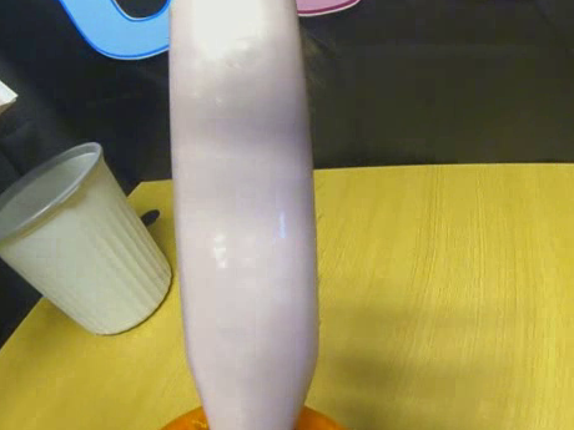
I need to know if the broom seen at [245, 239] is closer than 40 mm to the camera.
no

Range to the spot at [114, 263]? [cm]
44.6

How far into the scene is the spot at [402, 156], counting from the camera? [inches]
23.9

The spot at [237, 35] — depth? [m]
0.091

